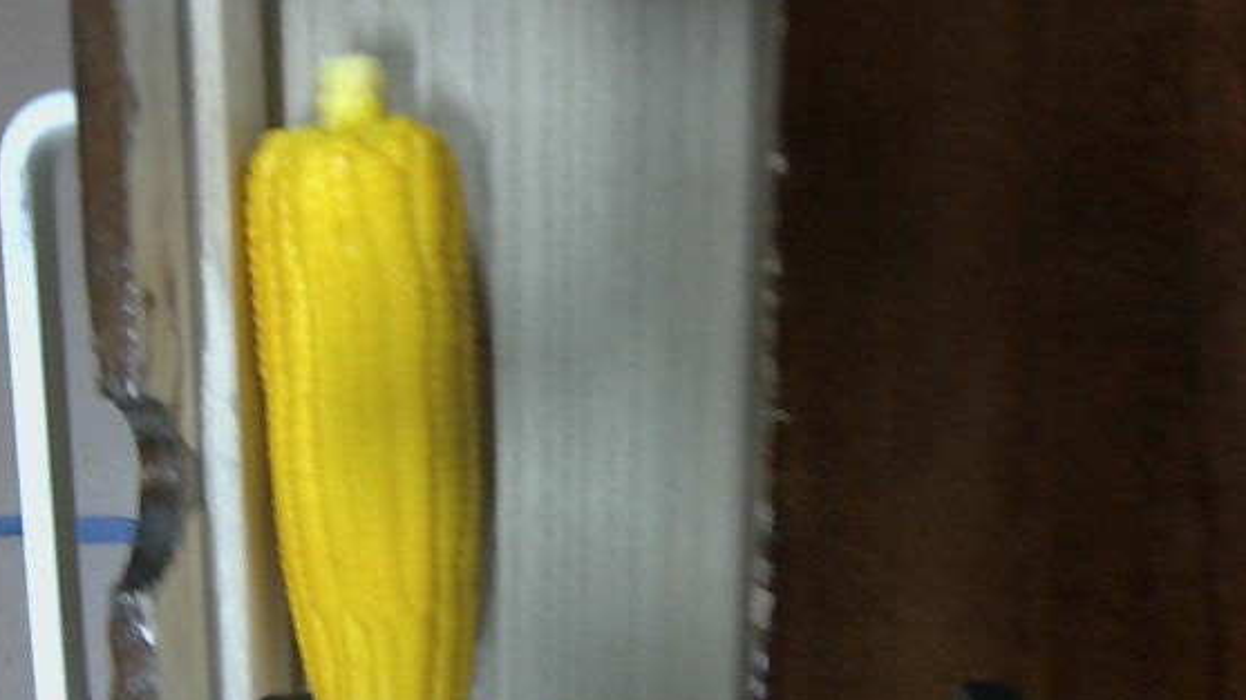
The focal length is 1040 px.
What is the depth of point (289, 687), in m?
0.256
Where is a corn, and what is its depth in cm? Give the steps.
Position in the image: (356, 235)
Opposite edges: (270, 463), (478, 445)
Size in pixels = sqrt((478 - 270)^2 + (463 - 445)^2) = 209 px
Actual size ≈ 4.8 cm
Distance from the camera = focal length * actual size / size in pixels = 1040 * 4.8 / 209 = 23.9 cm
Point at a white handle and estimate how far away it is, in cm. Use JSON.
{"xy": [39, 133], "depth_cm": 23.4}
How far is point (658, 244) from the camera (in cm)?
27.3
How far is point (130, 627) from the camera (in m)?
0.212
